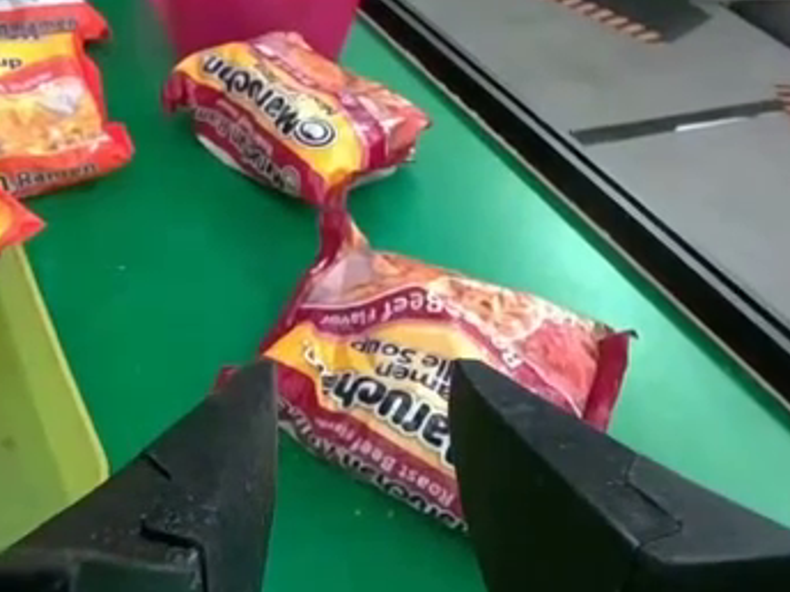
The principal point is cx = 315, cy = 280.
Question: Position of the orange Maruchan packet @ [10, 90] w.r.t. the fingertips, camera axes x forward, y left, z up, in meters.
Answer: [0.256, 0.158, 0.108]

